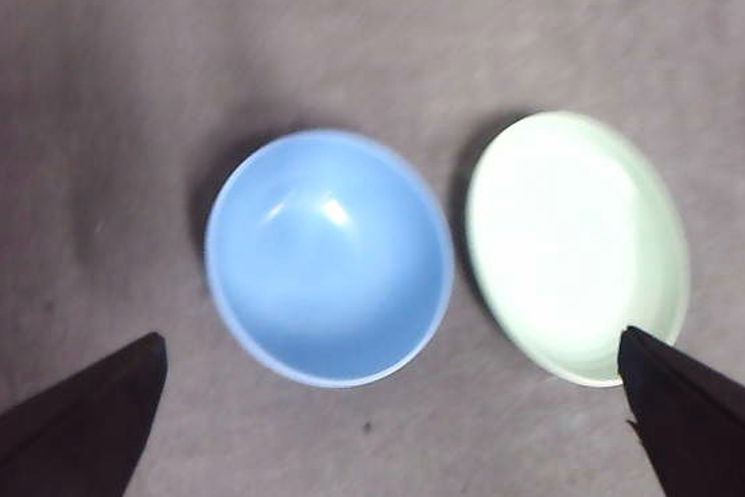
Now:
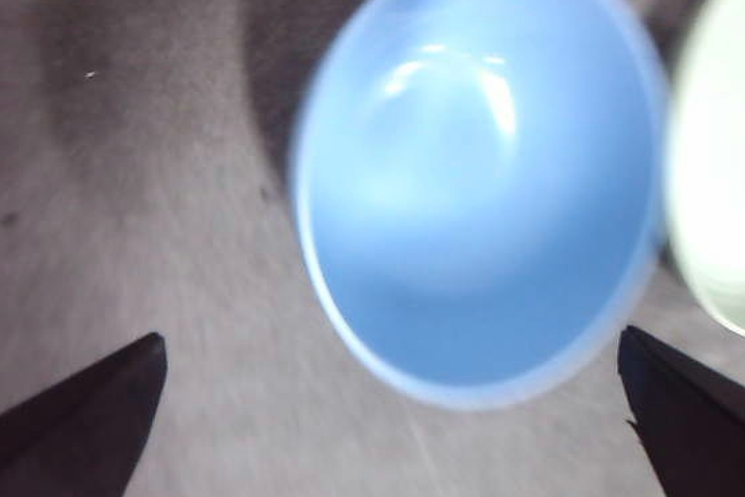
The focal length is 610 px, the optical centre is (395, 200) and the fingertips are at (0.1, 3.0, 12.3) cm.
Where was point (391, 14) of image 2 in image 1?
[261, 172]
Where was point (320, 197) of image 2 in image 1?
[233, 284]
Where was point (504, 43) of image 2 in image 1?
[338, 189]
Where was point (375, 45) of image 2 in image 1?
[257, 191]
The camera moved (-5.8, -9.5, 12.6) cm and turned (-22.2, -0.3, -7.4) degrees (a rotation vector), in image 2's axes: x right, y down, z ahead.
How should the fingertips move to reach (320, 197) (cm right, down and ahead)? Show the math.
Match in image 1: (233, 284)
Lens distortion: small
Corrected for the turn = (233, 284) rotated by (22.2, 0.3, 7.4) degrees = (238, 22)
Parallax in y = 22 - 197 = -175 px
Pixels from centre = 22 - 200 = -178 px
Depth = (focal length × move down - pixels from centre × move ahead) / parallax = (610 × (-9.5) - (-178) × 12.6) / (-175) = (-5795 - (-2242.8)) / (-175) = -3552.2 / (-175) = 20.3 cm
Right of the camera = (x - centre x) × depth / focal length = (320 - 395) × 20.3 / 610 = -2.5 cm
Down from the camera = (y - centre y) × depth / focal length = (197 - 200) × 20.3 / 610 = -0.1 cm
Offset = (right, down, depth) - fingertips = (-2.5, -0.1, 20.3) - (0.1, 3.0, 12.3) = (-2.6, -3.1, 8.0) cm
Would closing now pinch that exact spot? no
